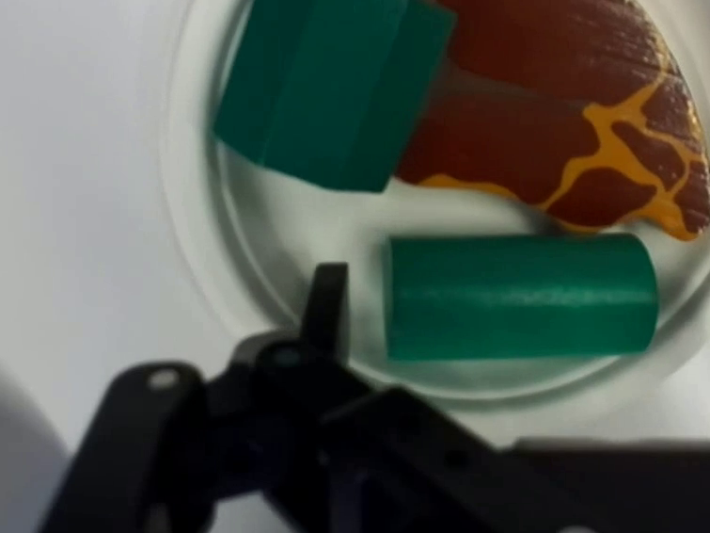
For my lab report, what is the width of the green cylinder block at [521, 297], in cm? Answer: 3.0
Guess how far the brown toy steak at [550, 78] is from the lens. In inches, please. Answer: 6.4
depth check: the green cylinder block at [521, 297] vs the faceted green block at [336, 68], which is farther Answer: green cylinder block
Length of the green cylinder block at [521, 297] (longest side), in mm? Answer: 66
